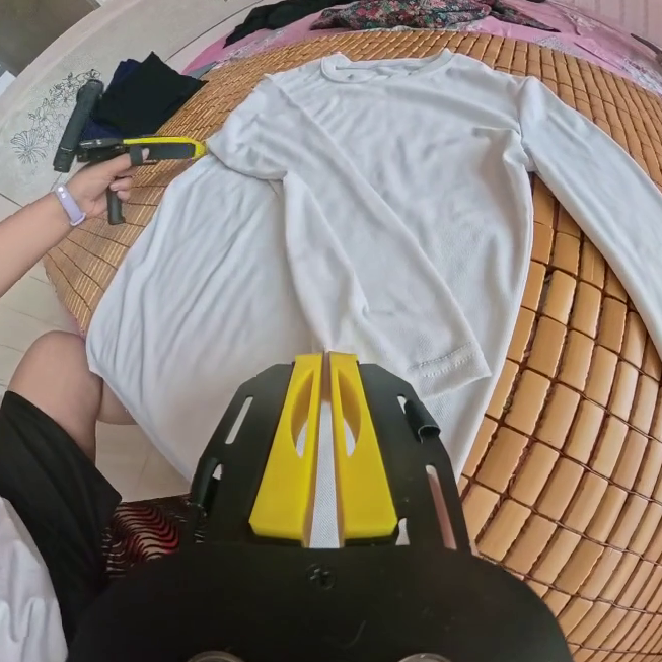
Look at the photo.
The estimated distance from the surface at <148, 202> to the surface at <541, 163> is 55.5 cm.
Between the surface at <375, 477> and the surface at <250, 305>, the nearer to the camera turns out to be the surface at <375, 477>.
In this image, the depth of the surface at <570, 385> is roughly 14.9 cm.
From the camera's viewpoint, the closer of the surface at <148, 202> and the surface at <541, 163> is the surface at <541, 163>.
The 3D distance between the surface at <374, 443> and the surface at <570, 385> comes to 16.5 cm.
